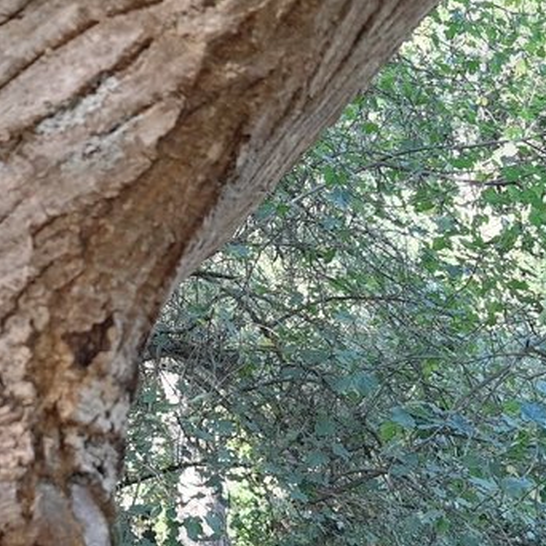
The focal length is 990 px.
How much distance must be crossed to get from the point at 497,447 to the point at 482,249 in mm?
1076

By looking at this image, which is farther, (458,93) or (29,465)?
(458,93)

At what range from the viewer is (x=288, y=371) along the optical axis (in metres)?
4.79

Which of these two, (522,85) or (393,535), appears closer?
(393,535)

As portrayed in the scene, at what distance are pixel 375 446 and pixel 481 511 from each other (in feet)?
1.93

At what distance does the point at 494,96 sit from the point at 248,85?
530cm

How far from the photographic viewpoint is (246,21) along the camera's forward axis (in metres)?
0.99

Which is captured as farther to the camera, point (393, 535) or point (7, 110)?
point (393, 535)

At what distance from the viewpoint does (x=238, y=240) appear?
4554mm

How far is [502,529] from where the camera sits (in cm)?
547

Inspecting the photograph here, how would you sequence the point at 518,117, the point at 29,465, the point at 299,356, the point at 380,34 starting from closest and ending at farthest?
the point at 29,465 < the point at 380,34 < the point at 299,356 < the point at 518,117

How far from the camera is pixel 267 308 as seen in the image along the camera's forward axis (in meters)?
5.26

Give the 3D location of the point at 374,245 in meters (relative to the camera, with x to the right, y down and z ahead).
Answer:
(0.54, -0.15, 5.51)

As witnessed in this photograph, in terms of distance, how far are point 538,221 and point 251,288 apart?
1412 mm

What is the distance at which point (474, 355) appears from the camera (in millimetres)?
4949

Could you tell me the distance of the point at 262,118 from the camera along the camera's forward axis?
1.06m

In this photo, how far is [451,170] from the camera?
5.23 metres

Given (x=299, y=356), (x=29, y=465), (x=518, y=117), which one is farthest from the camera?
(x=518, y=117)

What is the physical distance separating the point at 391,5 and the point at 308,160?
377 centimetres

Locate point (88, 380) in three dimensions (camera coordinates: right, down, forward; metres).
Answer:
(-0.19, 0.11, 1.02)

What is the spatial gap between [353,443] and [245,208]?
3.82 meters

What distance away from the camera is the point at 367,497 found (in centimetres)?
490

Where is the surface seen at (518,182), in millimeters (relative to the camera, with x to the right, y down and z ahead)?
(1149, -417, 4902)
